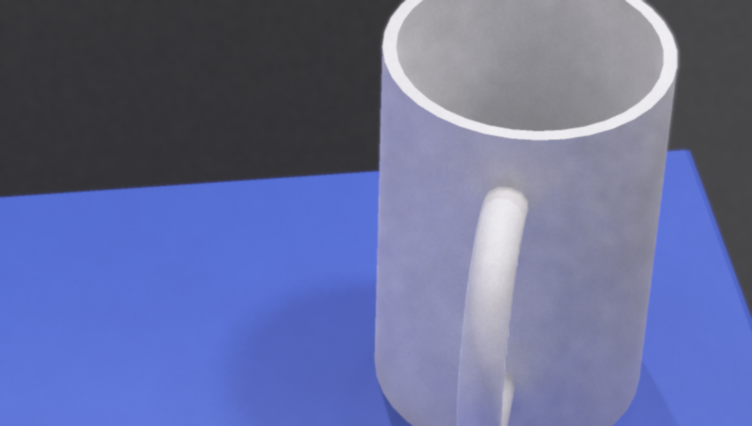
Can you estimate how far the mug seen at (519,208) is from the spot at pixel (466,390)? No need to be exact. -> Looks like 4 cm.
What distance separates the mug seen at (519,208) from the camera? No need to be exact. -> The mug seen at (519,208) sits about 54 cm away.
Find the real distance, not the image one, between the spot at pixel (369,99) and the spot at pixel (572,232). No need to be exact. -> I get 37 cm.
So how far is the spot at pixel (498,59) from the spot at pixel (467,264)? No need to be exact. -> Close to 6 cm.
please estimate depth for the spot at pixel (569,256)
No need to be exact. -> Its depth is about 56 cm.
